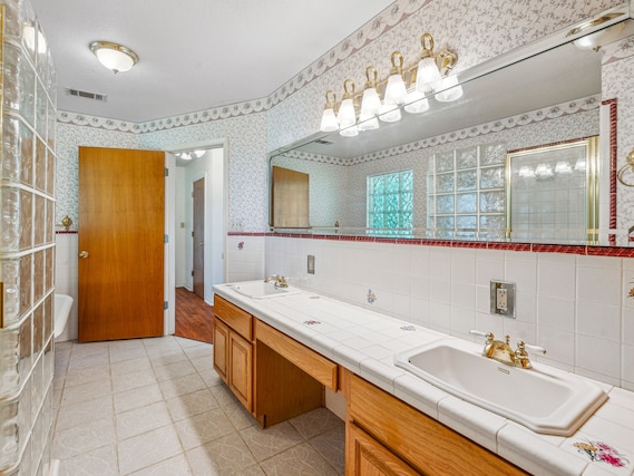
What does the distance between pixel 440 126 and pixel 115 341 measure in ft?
12.1

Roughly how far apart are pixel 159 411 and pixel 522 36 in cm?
278

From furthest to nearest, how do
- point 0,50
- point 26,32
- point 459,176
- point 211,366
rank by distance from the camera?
point 211,366 > point 459,176 > point 26,32 > point 0,50

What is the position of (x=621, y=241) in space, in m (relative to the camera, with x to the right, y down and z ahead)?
(0.91, 0.01, 0.96)

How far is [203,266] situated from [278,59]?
3513 mm

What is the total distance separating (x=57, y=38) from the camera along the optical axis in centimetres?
216

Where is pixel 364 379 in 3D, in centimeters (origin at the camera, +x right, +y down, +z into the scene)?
(16, 48, 110)

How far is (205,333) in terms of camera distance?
3646mm

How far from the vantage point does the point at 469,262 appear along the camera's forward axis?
4.36ft

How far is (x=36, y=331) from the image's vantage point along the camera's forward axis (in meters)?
1.06

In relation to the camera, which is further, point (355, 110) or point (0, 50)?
point (355, 110)

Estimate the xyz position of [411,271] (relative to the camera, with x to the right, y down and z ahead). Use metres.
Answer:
(0.46, 0.16, 1.58)

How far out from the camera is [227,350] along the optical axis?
86.2 inches

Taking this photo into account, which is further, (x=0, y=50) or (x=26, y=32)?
(x=26, y=32)

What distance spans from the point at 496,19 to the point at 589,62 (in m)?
0.45

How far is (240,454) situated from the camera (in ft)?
5.65

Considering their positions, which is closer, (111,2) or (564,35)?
(564,35)

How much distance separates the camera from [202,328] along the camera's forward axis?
12.6 feet

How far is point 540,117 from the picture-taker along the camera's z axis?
113cm

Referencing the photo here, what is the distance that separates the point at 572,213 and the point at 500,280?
325mm

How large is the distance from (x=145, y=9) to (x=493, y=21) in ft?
6.05

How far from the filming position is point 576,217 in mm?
1053

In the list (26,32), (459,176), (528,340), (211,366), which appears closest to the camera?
(26,32)
